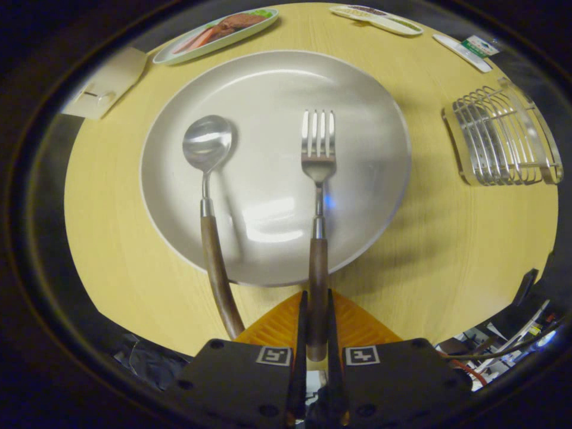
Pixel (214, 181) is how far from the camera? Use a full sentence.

In camera coordinates, pixel (214, 181) has a depth of 15.3 cm.

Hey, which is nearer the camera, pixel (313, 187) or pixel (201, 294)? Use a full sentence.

Between pixel (313, 187) and pixel (201, 294), the one more in the foreground is pixel (313, 187).

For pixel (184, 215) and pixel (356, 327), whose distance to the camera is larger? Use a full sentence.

In this photo, of pixel (184, 215) and pixel (356, 327), the more distant one is pixel (184, 215).

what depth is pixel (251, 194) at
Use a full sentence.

The range from the camera to pixel (251, 194) is 15.1 cm.

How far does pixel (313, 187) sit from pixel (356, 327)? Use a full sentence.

A straight line from pixel (356, 327) to pixel (313, 187) would be 11.2 cm long.

